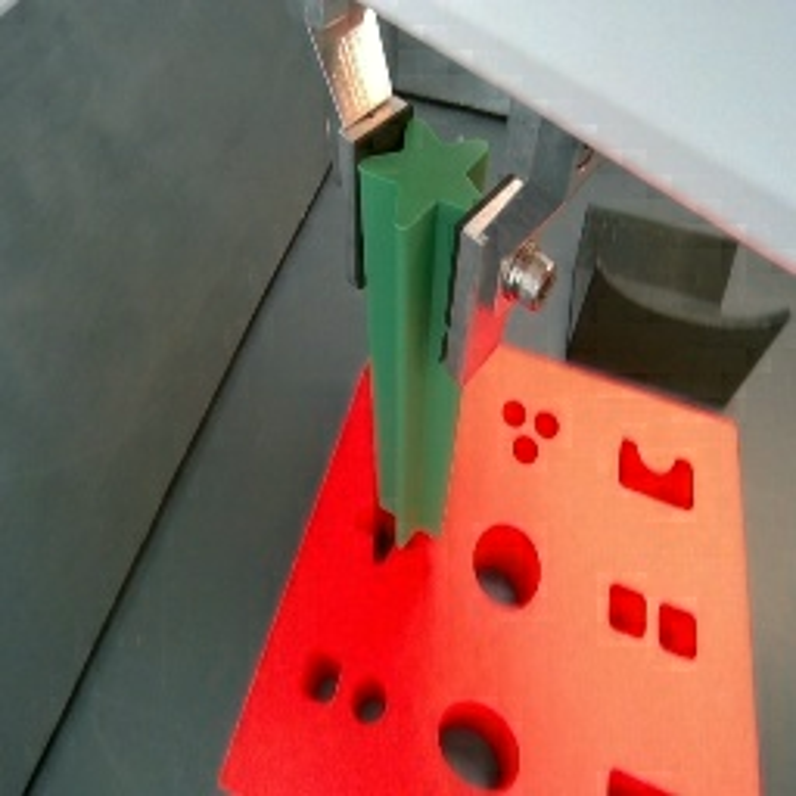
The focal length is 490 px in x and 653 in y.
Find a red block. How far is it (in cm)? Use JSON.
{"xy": [579, 610], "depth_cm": 24.7}
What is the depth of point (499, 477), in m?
0.282
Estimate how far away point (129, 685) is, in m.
0.280
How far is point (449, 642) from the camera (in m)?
0.242
